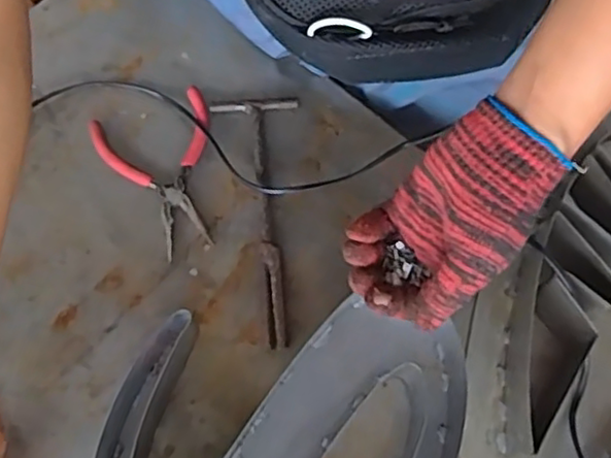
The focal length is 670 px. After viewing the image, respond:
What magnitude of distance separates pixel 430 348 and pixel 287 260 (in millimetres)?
131

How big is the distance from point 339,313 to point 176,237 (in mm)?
146

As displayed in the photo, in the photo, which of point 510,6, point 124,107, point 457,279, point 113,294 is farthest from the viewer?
point 124,107

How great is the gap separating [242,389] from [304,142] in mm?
220

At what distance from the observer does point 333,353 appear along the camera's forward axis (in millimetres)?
522

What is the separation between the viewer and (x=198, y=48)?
622 millimetres

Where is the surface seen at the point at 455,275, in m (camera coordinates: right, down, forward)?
(0.090, 0.028, 0.410)

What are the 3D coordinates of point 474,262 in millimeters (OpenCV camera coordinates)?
(99, 19, 404)

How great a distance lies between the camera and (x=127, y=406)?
494 millimetres

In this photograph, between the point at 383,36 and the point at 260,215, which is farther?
the point at 260,215

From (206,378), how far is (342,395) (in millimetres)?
104

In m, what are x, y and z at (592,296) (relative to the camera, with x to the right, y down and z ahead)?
(0.213, 0.049, 0.514)

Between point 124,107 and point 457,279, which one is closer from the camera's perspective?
point 457,279

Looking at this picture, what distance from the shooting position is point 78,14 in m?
0.619

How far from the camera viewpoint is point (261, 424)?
1.629 ft

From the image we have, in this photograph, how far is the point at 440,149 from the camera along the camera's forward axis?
0.433 m

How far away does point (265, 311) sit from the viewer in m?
0.532

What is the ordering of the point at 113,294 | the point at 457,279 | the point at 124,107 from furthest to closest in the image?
the point at 124,107 → the point at 113,294 → the point at 457,279

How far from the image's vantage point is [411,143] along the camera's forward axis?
22.25 inches

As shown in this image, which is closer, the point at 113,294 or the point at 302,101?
the point at 113,294

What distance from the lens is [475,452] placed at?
50.7 centimetres

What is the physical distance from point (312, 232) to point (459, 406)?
174mm

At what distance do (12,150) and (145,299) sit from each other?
0.636 ft
